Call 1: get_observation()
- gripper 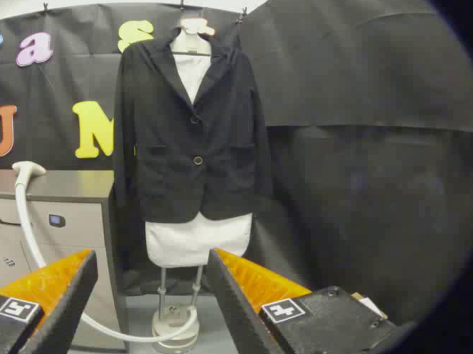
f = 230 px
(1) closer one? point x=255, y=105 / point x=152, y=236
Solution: Point x=152, y=236.
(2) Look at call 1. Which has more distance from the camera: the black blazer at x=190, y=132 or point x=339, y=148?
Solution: Point x=339, y=148.
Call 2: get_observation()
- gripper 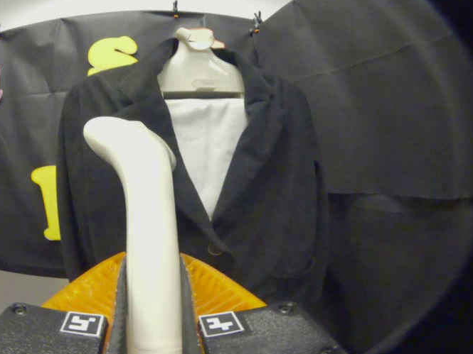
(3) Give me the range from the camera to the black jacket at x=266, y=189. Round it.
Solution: 33 cm.
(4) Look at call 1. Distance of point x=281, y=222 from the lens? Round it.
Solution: 114 cm.
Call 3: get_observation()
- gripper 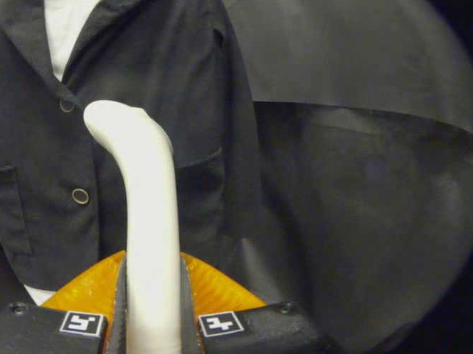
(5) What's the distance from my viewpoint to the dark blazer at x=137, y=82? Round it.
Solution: 23 cm.
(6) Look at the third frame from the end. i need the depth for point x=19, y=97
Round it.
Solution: 67 cm.
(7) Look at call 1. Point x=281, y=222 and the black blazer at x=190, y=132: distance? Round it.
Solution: 75 cm.
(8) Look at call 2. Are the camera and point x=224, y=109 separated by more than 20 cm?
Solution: Yes.
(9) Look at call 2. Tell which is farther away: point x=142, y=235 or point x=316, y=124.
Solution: Point x=316, y=124.
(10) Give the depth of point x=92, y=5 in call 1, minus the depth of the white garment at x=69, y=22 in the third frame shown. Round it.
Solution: 53 cm.
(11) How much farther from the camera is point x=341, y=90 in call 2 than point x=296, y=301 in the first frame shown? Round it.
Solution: 49 cm.
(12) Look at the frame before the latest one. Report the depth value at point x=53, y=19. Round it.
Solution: 46 cm.
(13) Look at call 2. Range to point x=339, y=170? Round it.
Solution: 61 cm.
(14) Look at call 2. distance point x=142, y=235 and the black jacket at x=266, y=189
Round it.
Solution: 24 cm.
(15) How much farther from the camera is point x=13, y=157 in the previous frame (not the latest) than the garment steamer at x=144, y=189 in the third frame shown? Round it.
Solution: 37 cm.
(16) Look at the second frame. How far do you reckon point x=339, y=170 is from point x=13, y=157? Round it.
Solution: 104 cm.
